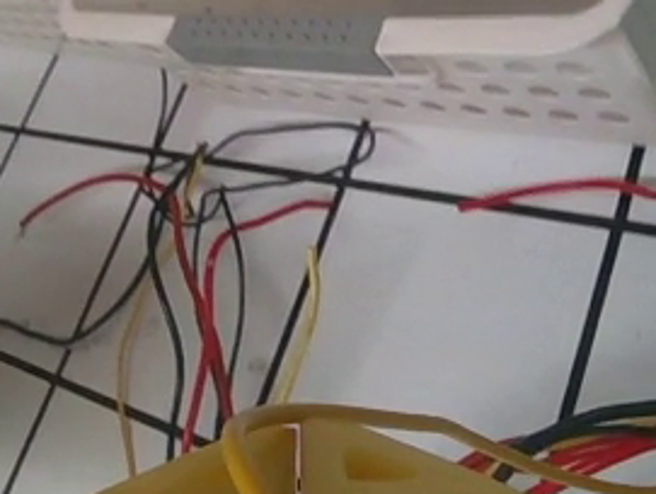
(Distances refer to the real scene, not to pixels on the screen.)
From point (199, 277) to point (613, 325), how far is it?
6.08 inches

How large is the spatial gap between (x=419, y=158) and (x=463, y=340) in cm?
6.7

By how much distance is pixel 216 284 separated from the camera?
355 mm

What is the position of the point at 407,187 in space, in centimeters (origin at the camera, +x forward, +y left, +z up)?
(32.6, -2.7, 2.0)

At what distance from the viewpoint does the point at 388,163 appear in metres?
0.333

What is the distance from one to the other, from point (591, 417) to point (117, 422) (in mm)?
174

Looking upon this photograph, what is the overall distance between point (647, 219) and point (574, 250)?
22 mm

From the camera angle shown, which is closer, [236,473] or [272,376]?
[236,473]

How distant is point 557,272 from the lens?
28.6 centimetres

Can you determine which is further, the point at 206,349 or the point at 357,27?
the point at 206,349

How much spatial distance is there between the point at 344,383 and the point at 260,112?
0.120 metres

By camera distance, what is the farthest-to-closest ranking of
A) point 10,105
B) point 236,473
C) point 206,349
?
point 10,105 → point 206,349 → point 236,473

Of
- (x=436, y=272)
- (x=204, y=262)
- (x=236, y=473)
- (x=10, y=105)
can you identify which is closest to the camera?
(x=236, y=473)

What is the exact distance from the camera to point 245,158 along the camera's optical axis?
1.217 feet

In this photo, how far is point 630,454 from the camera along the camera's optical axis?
255 mm

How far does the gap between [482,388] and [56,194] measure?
0.225m

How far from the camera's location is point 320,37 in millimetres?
255

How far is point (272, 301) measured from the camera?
338 millimetres

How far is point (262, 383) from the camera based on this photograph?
1.076 feet

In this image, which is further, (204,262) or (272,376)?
(204,262)

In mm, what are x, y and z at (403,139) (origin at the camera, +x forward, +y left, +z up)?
(334, -26, 38)

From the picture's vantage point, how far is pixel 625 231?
0.280m

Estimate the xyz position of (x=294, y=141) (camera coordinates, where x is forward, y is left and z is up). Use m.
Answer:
(0.361, 0.013, 0.040)
